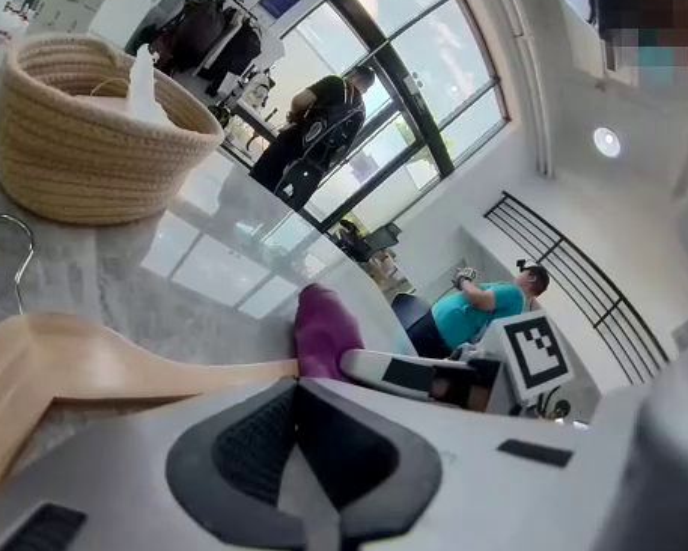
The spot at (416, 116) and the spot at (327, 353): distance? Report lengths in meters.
4.09 meters.

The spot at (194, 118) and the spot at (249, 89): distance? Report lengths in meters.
2.50 meters.

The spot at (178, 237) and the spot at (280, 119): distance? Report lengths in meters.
3.25 meters.

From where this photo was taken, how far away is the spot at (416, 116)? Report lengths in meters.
3.18 meters.

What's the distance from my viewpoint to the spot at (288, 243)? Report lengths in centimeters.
41 centimeters.

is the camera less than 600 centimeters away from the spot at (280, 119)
Yes.

